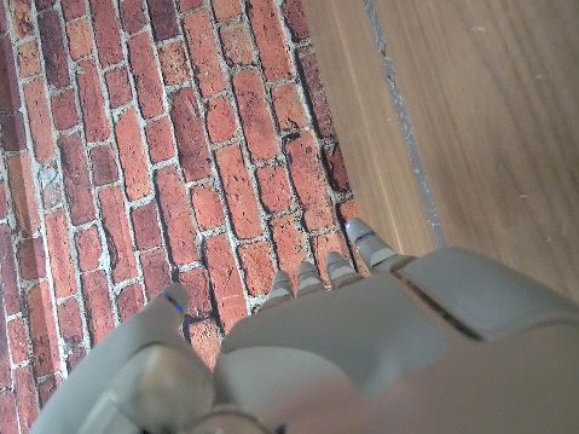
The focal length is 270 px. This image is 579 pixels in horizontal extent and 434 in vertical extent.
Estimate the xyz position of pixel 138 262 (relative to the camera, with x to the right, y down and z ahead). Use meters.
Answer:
(-0.312, 0.087, 0.518)

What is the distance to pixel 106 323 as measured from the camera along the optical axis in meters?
0.51

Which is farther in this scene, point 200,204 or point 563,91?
point 200,204

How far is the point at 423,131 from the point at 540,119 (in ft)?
0.32

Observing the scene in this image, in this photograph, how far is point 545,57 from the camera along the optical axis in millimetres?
127

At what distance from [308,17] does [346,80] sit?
0.727 feet

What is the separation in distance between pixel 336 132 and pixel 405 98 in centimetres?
28.3

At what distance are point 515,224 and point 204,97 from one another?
0.54 m

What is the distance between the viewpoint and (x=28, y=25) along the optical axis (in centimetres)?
58.5

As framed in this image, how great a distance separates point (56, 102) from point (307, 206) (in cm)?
61.2

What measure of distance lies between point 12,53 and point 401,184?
0.90 metres

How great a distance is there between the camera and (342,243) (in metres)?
0.52

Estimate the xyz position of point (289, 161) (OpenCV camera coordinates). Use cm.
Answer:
(-0.3, -9.9, 53.2)

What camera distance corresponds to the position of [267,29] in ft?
1.84

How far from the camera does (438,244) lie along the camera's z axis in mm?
257

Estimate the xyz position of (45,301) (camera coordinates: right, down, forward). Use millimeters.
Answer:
(-529, 169, 518)

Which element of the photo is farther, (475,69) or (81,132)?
(81,132)

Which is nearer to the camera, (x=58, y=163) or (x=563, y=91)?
(x=563, y=91)

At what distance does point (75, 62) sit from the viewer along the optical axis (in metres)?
0.57

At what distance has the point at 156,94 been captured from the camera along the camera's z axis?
21.78 inches

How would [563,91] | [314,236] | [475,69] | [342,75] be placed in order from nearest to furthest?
[563,91] < [475,69] < [342,75] < [314,236]

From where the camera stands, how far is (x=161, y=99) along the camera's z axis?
0.55 metres

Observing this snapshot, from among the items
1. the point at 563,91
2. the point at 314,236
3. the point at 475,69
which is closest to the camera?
the point at 563,91
